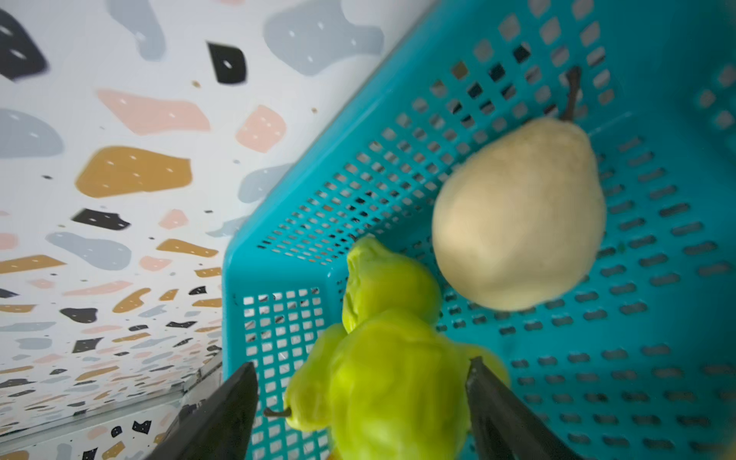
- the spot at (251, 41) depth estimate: 11.0 centimeters
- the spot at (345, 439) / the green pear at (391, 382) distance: 3.5 centimeters
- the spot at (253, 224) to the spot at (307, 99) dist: 10.8 centimeters
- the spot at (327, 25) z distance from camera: 11.1 centimeters
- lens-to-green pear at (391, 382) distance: 12.1 centimeters
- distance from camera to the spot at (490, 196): 11.2 centimeters
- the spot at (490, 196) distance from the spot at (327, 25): 9.9 centimeters
